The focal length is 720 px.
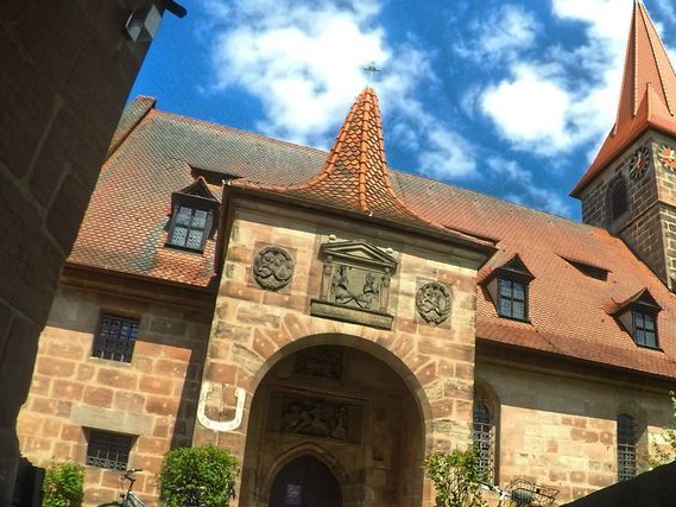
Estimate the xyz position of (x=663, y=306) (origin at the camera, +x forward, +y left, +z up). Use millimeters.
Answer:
(19432, -9349, -1480)

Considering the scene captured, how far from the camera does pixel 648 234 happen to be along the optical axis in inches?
917

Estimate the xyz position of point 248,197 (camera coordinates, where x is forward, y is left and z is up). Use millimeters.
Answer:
(13948, 1464, 915)

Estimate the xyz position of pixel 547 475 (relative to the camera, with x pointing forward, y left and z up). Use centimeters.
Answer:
(1464, -447, -480)

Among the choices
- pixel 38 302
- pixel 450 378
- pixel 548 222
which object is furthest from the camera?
pixel 548 222

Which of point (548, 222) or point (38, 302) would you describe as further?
point (548, 222)

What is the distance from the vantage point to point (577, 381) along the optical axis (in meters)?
15.7

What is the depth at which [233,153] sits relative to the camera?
20572 millimetres

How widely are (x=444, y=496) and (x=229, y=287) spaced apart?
522 centimetres

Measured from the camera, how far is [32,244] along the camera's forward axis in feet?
13.1

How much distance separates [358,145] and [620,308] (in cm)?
799

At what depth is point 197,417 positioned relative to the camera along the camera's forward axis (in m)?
12.4

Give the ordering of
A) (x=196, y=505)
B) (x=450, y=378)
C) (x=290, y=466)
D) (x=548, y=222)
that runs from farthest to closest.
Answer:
(x=548, y=222) > (x=290, y=466) > (x=450, y=378) > (x=196, y=505)

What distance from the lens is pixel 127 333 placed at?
14.6 metres

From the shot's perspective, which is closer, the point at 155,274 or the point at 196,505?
the point at 196,505

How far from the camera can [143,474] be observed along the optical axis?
520 inches

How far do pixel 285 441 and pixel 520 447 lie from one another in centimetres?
501

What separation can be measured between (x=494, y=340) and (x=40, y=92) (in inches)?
491

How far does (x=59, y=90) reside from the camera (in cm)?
401

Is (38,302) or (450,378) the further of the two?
(450,378)

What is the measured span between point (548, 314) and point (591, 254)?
5.30 metres

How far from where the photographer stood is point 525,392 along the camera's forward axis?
15.4 meters

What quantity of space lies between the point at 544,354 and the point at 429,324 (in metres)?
3.37
